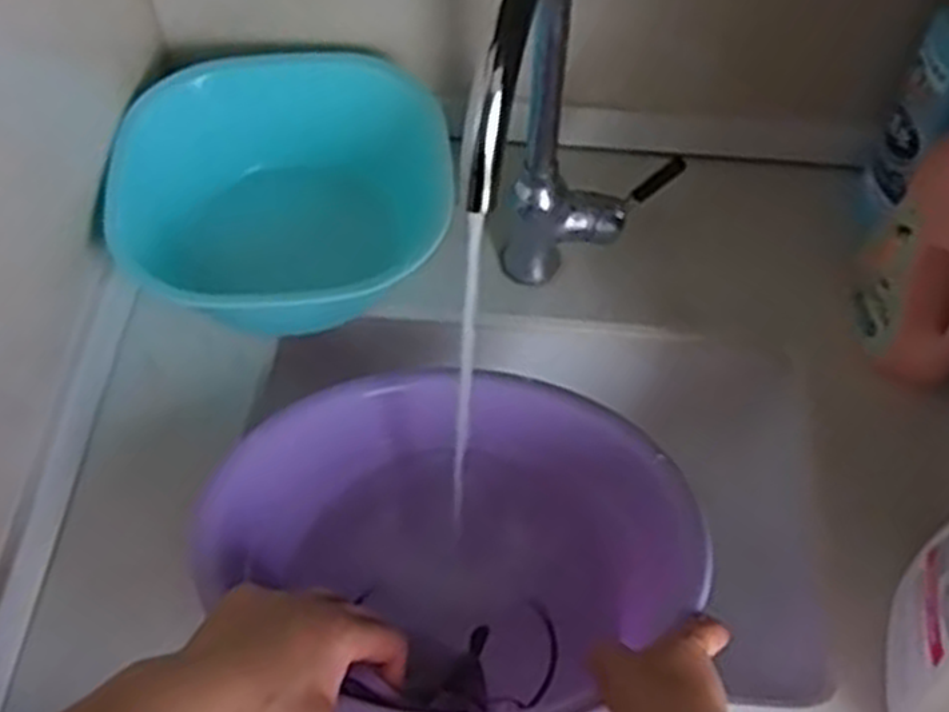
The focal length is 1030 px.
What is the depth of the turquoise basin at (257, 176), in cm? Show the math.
Edges: (101, 194), (452, 194)
Physical span ≈ 30.8 cm
Apparent span = 452 − 101 = 351 px
Depth = focal length × physical span ÷ apparent span = 1030 × 30.8 ÷ 351 = 90.4 cm
